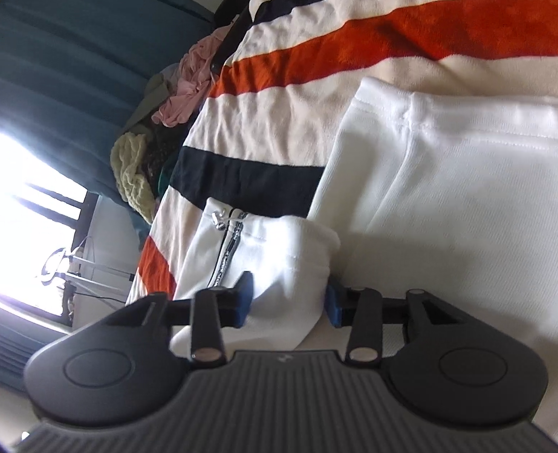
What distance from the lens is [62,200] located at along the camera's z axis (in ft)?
4.379

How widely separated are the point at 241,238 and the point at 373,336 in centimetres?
20.1

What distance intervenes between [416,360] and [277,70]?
0.381 meters

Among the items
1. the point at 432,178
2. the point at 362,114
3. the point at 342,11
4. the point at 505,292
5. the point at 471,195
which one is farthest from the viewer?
the point at 342,11

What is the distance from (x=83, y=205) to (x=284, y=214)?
5.686ft

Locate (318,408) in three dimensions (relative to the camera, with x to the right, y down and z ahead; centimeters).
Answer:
(0.7, 3.5, 4.2)

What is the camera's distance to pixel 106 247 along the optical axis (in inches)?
56.09

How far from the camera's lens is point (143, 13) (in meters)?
1.159

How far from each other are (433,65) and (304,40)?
23.2 centimetres

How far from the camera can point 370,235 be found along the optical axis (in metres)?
0.144

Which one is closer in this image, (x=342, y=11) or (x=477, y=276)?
(x=477, y=276)

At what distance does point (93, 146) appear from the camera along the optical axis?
1216 mm

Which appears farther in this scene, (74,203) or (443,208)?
(74,203)

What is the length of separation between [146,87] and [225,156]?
125.9cm

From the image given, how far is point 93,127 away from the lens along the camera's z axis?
119.9 cm

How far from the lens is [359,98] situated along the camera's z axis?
14.9 cm

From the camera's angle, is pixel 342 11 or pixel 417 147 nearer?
pixel 417 147

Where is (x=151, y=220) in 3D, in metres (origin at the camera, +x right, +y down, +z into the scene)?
(-0.593, -0.026, 1.152)

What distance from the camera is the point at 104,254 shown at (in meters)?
1.422

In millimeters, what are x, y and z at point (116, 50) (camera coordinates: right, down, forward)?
(-1012, -1058, 1156)

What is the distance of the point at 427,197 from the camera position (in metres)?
0.122

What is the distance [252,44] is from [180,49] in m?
1.361

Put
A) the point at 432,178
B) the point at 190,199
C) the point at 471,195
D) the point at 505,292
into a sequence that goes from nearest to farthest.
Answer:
the point at 505,292, the point at 471,195, the point at 432,178, the point at 190,199
